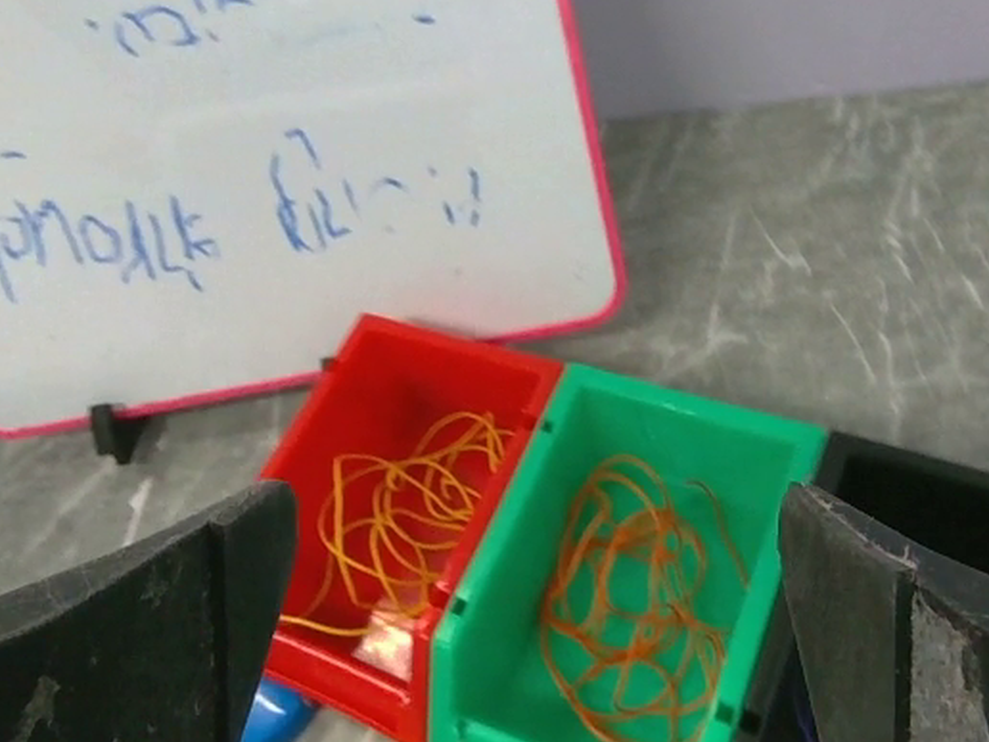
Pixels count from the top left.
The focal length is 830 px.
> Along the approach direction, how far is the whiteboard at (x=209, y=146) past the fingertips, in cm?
Approx. 30.6 cm.
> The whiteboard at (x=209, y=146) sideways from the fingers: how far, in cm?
Left by 18.6 cm.
